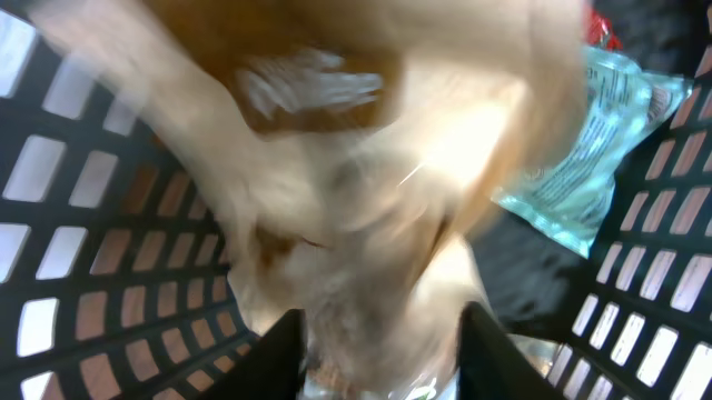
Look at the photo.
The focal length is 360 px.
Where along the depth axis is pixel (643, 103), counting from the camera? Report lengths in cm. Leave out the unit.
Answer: 22
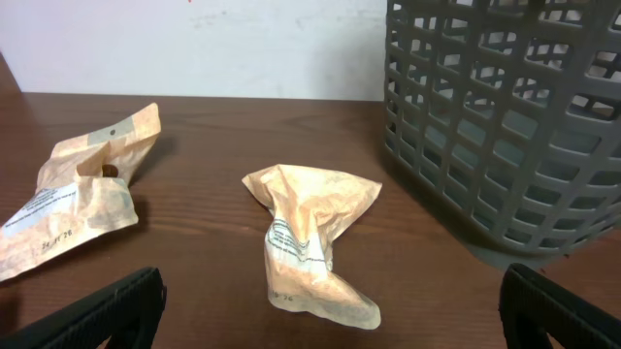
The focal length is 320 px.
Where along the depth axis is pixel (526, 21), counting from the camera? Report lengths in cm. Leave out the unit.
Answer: 18
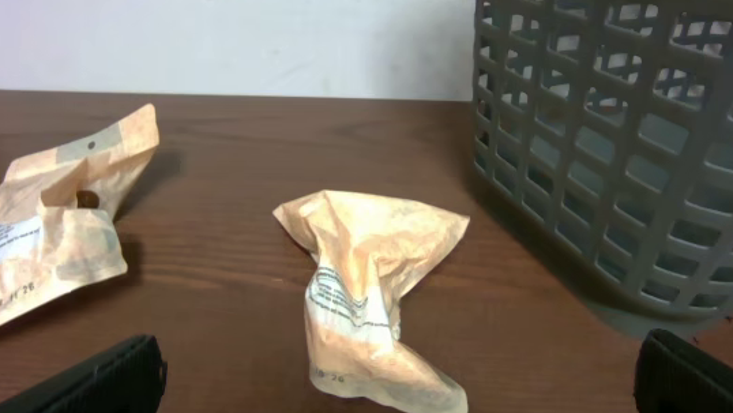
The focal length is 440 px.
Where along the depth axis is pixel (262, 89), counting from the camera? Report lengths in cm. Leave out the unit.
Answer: 60
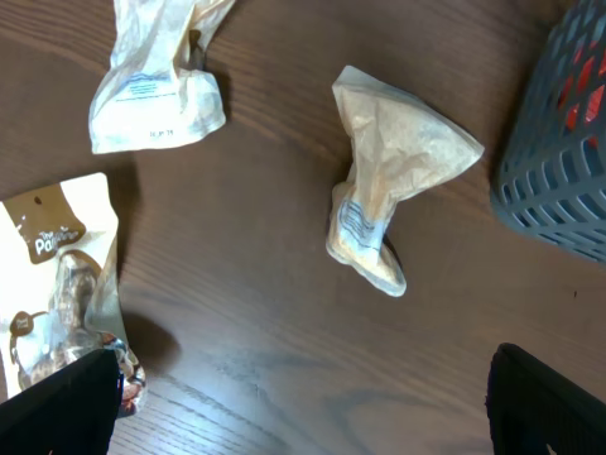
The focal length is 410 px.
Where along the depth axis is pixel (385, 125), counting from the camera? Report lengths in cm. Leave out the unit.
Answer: 37
